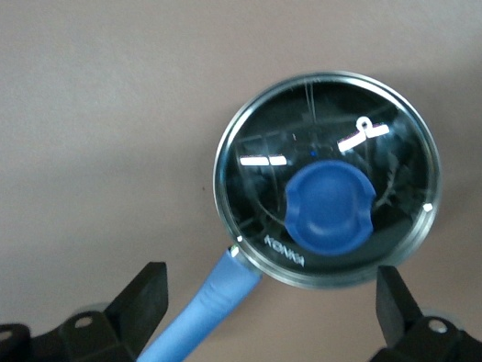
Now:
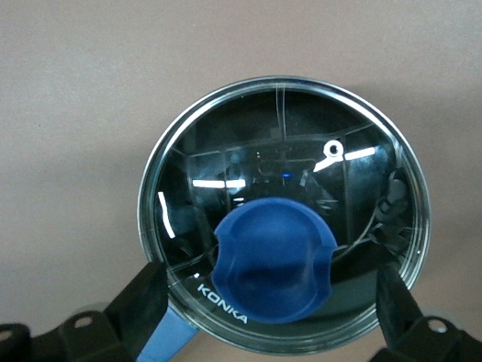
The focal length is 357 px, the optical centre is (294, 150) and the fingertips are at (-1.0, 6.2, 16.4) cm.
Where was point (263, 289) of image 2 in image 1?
[322, 229]
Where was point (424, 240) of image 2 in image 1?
[436, 196]
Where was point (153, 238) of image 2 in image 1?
[226, 205]
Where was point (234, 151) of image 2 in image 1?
[274, 135]
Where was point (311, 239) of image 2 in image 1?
[356, 189]
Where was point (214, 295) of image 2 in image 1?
[277, 244]
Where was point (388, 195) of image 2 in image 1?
[406, 158]
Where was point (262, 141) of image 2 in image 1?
[296, 125]
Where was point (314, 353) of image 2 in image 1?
[355, 284]
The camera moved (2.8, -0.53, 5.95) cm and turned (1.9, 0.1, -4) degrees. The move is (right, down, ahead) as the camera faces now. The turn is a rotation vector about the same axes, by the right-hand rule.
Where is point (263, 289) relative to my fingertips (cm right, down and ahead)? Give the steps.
Match in image 1: (322, 229)
Lens distortion: small
With the camera's turn undone = (322, 229) rotated by (-1.9, -0.1, 4) degrees = (316, 243)
Parallax in x = 316 - 263 = 53 px
Pixels from centre = 316 - 294 = 22 px
Depth = (focal length * move right - pixels from centre * move ahead) / parallax = (357 * 2.8 - 22 * 5.95) / 53 = (999.6 - 130.9) / 53 = 868.7 / 53 = 16.4 cm
Right of the camera = (x - centre x) * depth / focal length = (263 - 294) * 16.4 / 357 = -1.4 cm
Down from the camera = (y - centre y) * depth / focal length = (289 - 150) * 16.4 / 357 = 6.4 cm
Offset = (right, down, depth) - fingertips = (-1.4, 6.4, 16.4) - (-1.0, 6.2, 16.4) = (-0.4, 0.2, 0.0) cm
If I closed now, would that point be between the fingertips? yes
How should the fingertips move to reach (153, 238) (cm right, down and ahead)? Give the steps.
Match in image 1: (226, 205)
Lens distortion: small
With the camera's turn undone = (226, 205) rotated by (-1.9, -0.1, 4) degrees = (221, 212)
Parallax in x = 221 - 153 = 68 px
Pixels from centre = 221 - 294 = -73 px
Depth = (focal length * move right - pixels from centre * move ahead) / parallax = (357 * 2.8 - (-73) * 5.95) / 68 = (999.6 - (-434.35)) / 68 = 1433.95 / 68 = 21.1 cm
Right of the camera = (x - centre x) * depth / focal length = (153 - 294) * 21.1 / 357 = -8.3 cm
Down from the camera = (y - centre y) * depth / focal length = (238 - 150) * 21.1 / 357 = 5.2 cm
Offset = (right, down, depth) - fingertips = (-8.3, 5.2, 21.1) - (-1.0, 6.2, 16.4) = (-7.3, -1.0, 4.7) cm
If I closed now, would that point be between the fingertips? no
